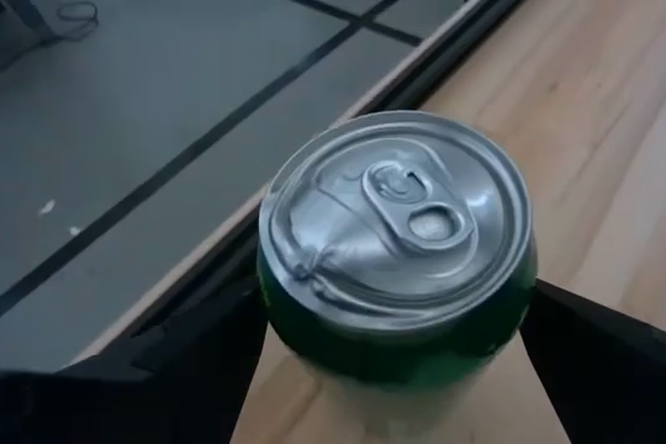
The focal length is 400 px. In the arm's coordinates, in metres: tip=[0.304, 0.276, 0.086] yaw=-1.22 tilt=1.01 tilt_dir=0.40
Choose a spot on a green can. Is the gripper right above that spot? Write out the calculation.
Green can: at (394, 241)
Where the gripper would land: (397, 295)
Error right in the picture: about 0.000 m
Error up in the picture: about -0.009 m (measured in the arm's xy plane; from this camera angle, the point appears above the landing spot)
Picture right, in the arm's axes = (cos(yaw), sin(yaw)) = (cos(-1.22), sin(-1.22)) = (0.344, -0.939)
Picture up, in the arm's axes = (-sin(yaw), cos(yaw)) = (0.939, 0.344)
Move = error right * picture right + error up * picture up = 0.000 * (0.344, -0.939) + (-0.009) * (0.939, 0.344) = (-0.008, -0.003) m
Goal = tip + move = (0.304, 0.276) + (-0.008, -0.003) = (0.296, 0.273) m
Length of the move = sqrt((-0.008)^2 + (-0.003)^2) = 0.009 m
Lined up (within 0.02 m)? 0.009 < 0.02, so yes
